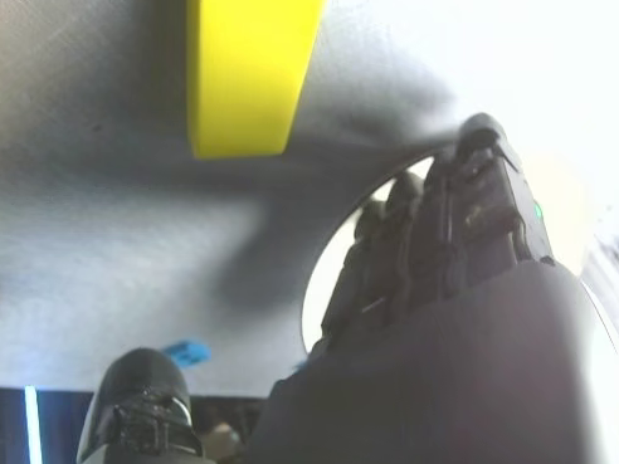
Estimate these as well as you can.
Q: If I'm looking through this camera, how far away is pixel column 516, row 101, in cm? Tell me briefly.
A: Looking through the camera, pixel column 516, row 101 is about 19.3 centimeters away.
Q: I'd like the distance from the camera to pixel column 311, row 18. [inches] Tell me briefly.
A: Looking through the camera, pixel column 311, row 18 is about 4.0 inches away.
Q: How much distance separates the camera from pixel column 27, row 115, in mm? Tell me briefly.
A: Pixel column 27, row 115 has a depth from the camera of 117 millimeters.
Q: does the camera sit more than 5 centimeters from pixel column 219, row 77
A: yes
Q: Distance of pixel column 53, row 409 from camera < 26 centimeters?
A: no
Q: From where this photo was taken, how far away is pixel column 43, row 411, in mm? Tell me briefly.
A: From the lens, pixel column 43, row 411 is about 540 millimeters away.
